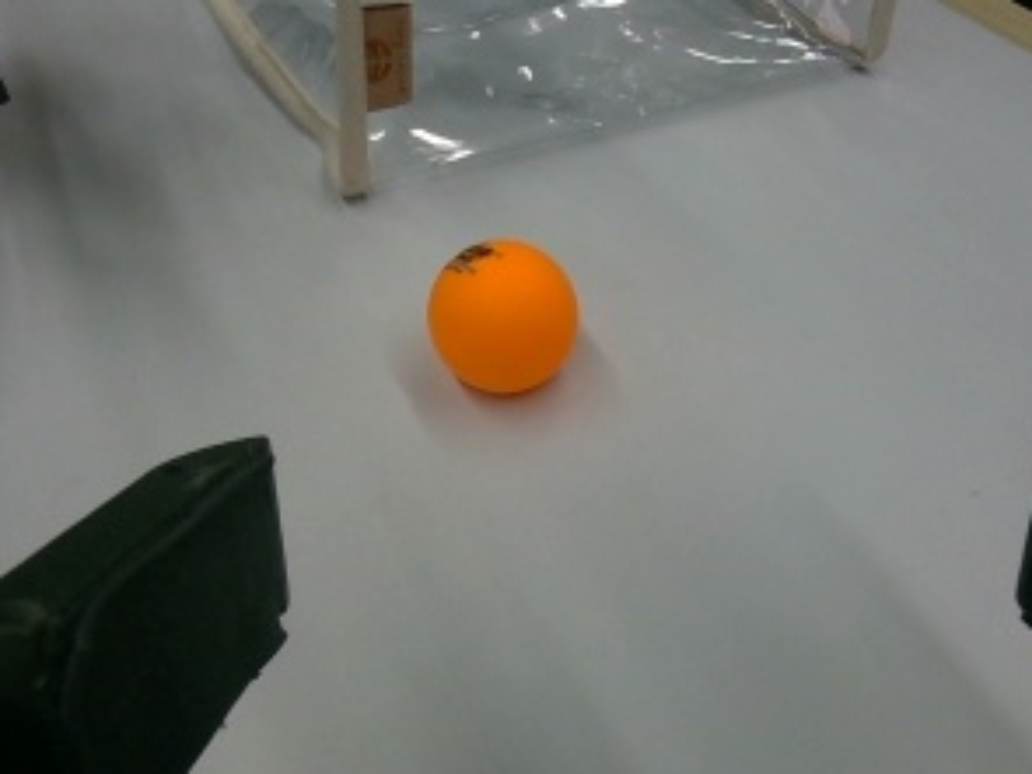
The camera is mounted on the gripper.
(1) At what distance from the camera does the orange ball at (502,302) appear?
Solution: 18.5cm
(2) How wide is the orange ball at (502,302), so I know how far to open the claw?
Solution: 3.8cm
